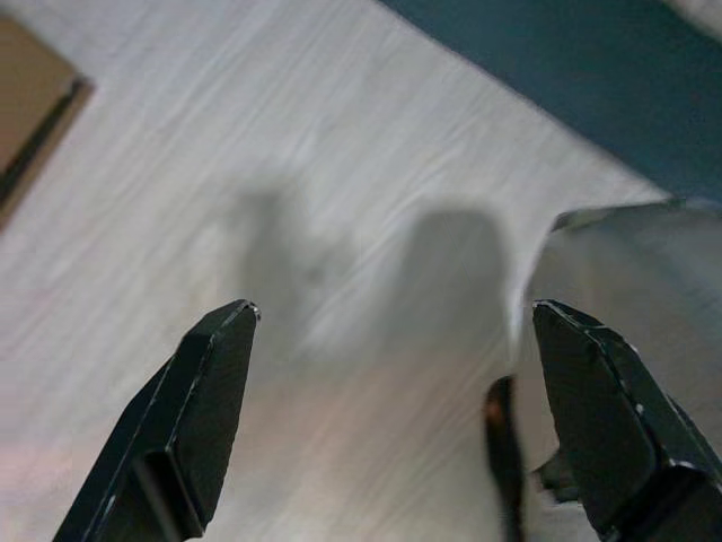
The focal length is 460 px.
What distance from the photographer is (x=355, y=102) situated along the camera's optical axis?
488mm

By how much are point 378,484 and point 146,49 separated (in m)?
0.530

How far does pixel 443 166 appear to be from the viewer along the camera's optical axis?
18.81 inches

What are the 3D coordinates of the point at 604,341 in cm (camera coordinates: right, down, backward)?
(4.4, 1.3, -8.4)

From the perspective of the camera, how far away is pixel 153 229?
0.476 meters

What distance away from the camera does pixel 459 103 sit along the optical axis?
48.4cm

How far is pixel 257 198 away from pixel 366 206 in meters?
0.114

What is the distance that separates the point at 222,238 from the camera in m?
0.476

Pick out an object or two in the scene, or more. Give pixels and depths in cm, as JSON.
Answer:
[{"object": "wooden floor", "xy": [283, 171], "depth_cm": 48.3}]

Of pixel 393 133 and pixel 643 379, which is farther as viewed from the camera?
pixel 393 133

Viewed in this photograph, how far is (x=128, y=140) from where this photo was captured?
0.490 metres

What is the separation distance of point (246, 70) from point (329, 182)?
15.8cm

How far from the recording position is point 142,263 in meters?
0.473

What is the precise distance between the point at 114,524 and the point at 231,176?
0.456 meters

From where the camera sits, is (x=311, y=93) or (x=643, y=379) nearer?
(x=643, y=379)

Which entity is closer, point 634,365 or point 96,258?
point 634,365

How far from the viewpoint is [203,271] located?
1.550ft

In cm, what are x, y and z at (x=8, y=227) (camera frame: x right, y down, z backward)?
(-38.1, -4.4, -48.3)
